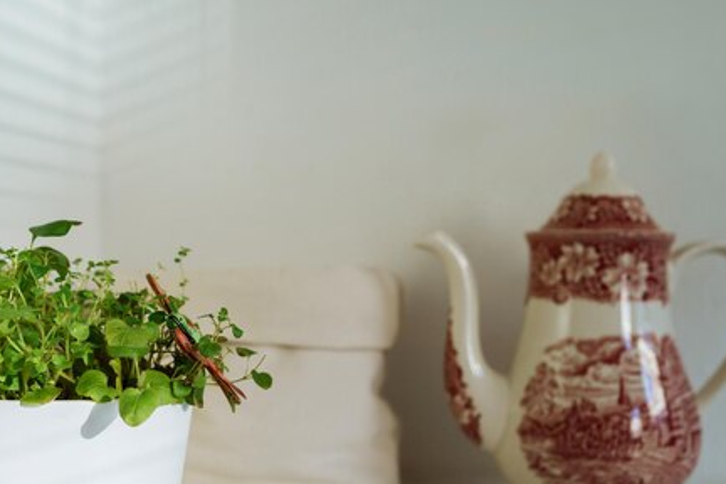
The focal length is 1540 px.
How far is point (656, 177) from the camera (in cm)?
107.1
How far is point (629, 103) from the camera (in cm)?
107.2
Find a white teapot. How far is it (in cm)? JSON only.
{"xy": [590, 365], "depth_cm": 96.9}
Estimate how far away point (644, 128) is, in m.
1.070
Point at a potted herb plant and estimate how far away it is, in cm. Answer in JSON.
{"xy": [49, 420], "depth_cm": 80.0}
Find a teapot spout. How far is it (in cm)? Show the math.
Position in the image: (466, 352)
Edge pixels: (442, 232), (488, 449)
Size in the image = √((488 − 442)² + (449 − 232)²) = 222 px
True size ≈ 14.6 cm
Distance = focal length × true size ÷ size in the image = 1540 × 14.6 ÷ 222 = 101.3 cm
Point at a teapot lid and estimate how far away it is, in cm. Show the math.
Position in the image: (602, 204)
Edge pixels: (557, 207), (642, 202)
Size in the image = √((642 − 557)² + (207 − 202)²) = 85 px
True size ≈ 5.5 cm
Distance = focal length × true size ÷ size in the image = 1540 × 5.5 ÷ 85 = 99.6 cm
